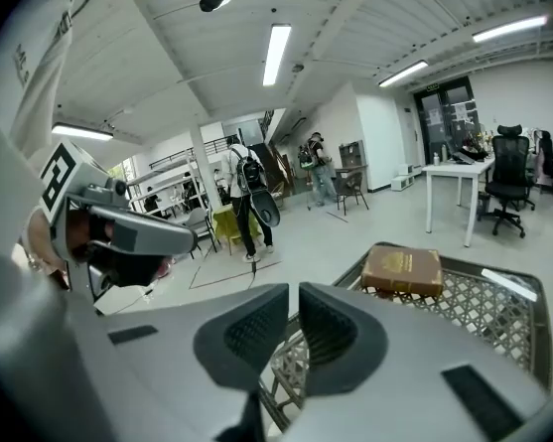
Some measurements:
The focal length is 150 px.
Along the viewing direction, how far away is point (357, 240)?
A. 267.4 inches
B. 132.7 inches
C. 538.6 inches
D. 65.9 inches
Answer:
D
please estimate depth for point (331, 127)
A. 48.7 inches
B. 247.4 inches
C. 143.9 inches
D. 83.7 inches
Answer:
C
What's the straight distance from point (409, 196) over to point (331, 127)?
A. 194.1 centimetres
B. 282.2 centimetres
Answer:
B
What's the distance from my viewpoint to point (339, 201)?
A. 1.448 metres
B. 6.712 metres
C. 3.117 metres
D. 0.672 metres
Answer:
C
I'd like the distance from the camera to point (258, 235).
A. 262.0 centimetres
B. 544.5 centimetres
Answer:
A
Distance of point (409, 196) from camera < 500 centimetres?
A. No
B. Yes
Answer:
B
